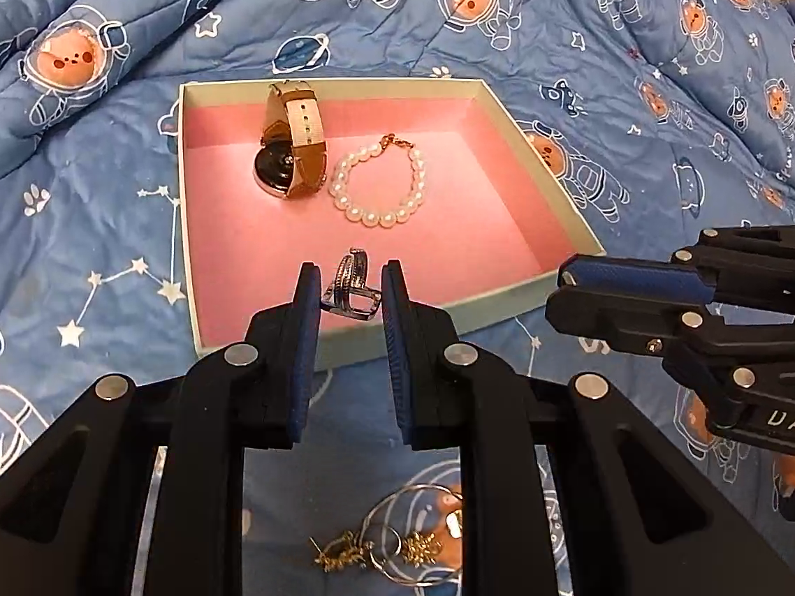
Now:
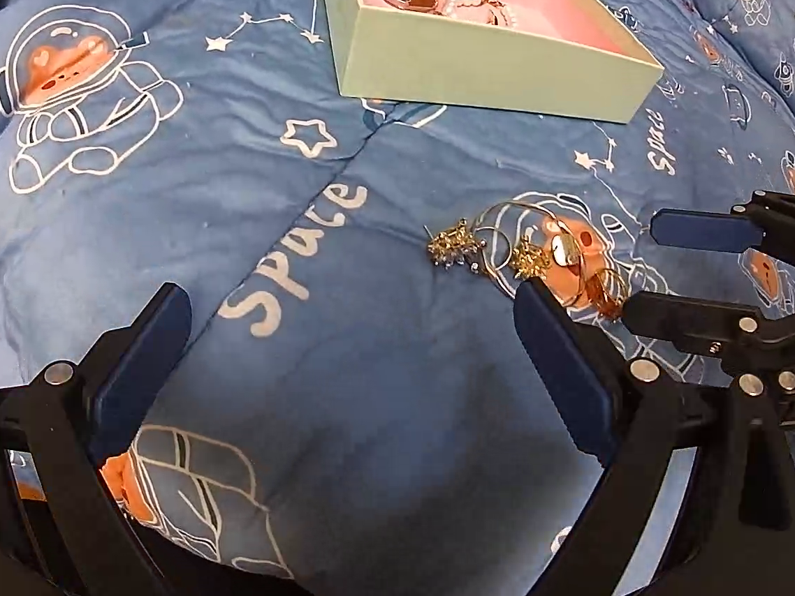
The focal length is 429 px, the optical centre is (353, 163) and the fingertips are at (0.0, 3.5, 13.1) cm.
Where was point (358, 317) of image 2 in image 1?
out of view
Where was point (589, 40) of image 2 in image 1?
[511, 186]
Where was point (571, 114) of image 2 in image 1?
[490, 321]
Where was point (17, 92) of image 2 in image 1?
out of view
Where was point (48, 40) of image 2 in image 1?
out of view
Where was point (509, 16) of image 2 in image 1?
[416, 162]
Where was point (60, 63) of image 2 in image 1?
out of view
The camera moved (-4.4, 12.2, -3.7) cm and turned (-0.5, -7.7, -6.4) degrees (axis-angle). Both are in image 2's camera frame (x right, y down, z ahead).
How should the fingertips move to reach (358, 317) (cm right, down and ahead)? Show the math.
Match in image 1: out of view, so can't triangulate
Depth ≈ 12.7 cm
Right of the camera ≈ 0.2 cm
Down from the camera ≈ 4.8 cm
From the fingertips = (right, down, depth) - fingertips = (0.2, 4.8, 12.7) - (0.0, 3.5, 13.1) = (0.2, 1.3, -0.4) cm
Between the fingers? maybe
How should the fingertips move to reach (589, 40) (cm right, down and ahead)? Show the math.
Match in image 1: (511, 186)
Lens distortion: too large to triangulate
Depth ≈ 28.2 cm
Right of the camera ≈ 18.0 cm
Down from the camera ≈ -9.5 cm
From the fingertips = (right, down, depth) - fingertips = (18.0, -9.5, 28.2) - (0.0, 3.5, 13.1) = (18.0, -13.0, 15.1) cm
Between the fingers? no
